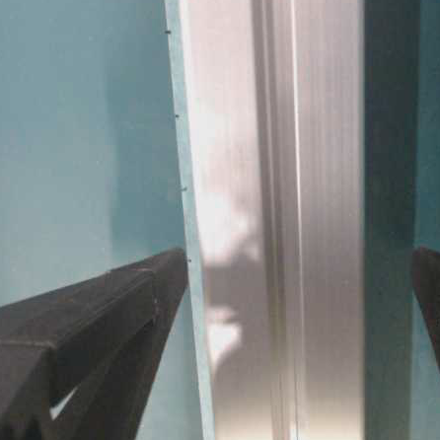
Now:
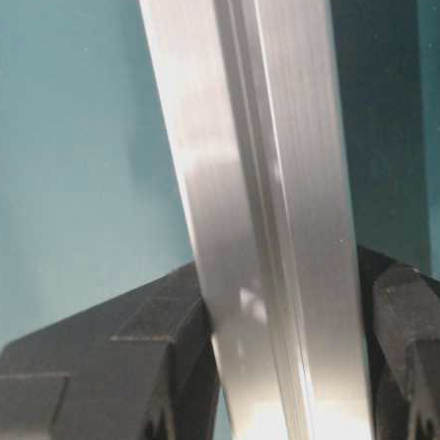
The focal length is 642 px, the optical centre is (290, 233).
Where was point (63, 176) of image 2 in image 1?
[52, 189]
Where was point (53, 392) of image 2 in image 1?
on the gripper
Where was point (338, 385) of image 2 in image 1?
[332, 404]
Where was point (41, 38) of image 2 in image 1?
[47, 48]
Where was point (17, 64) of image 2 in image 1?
[18, 72]
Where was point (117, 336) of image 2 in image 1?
on the gripper
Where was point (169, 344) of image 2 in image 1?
on the gripper
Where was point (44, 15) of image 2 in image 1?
[53, 25]
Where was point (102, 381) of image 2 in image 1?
on the gripper
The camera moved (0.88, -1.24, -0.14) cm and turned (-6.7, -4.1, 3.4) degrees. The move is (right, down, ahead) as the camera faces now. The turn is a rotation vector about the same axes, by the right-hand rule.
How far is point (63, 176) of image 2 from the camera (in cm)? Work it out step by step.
In image 1: (52, 189)
Lens distortion: small
Without the rotation = (52, 189) rotated by (6.7, 4.1, -3.4) degrees = (96, 127)
Disparity in y = 127 − 176 = -49 px
Pixels from centre = 127 − 233 = -106 px
Depth = (focal length × move down − pixels from centre × move ahead) ÷ disparity = (642 × (-1.24) − (-106) × (-0.14)) ÷ (-49) = (-796.08 − 14.84) ÷ (-49) = -810.92 ÷ (-49) = 16.5 cm
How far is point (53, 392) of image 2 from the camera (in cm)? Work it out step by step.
In image 1: it moves with the camera, so can't triangulate
Estimated depth ≈ 8.0 cm
